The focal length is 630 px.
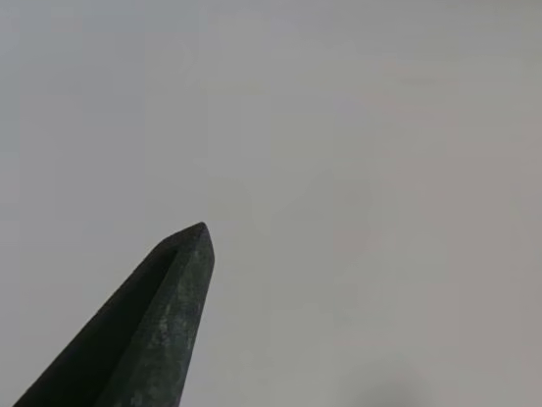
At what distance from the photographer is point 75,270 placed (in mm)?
263

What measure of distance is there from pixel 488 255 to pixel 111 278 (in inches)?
5.85

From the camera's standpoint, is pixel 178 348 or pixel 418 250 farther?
pixel 418 250

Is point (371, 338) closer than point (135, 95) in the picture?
Yes

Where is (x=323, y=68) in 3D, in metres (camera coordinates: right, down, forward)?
(0.029, -0.071, 0.342)

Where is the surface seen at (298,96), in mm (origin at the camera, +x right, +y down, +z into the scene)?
(15, -53, 327)

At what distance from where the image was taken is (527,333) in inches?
8.60

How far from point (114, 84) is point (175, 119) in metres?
0.044

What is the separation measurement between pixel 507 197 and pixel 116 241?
0.165 metres

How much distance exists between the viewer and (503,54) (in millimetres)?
339

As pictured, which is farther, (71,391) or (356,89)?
(356,89)

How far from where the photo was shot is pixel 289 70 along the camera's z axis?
343 mm

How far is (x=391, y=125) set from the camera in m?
0.307

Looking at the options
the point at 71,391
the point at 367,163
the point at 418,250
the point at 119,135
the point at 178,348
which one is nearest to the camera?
the point at 71,391

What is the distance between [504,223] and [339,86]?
11.8cm

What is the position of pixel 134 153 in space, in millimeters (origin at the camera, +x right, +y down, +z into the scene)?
(-59, -22, 307)

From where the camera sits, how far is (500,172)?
27.7 cm

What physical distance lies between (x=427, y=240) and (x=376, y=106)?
0.294 feet

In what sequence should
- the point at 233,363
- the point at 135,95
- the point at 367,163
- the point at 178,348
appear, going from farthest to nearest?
the point at 135,95
the point at 367,163
the point at 233,363
the point at 178,348

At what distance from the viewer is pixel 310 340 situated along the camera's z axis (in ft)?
0.748

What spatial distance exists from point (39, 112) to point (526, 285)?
0.242 meters

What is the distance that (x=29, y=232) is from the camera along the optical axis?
278mm

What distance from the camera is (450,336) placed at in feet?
0.726
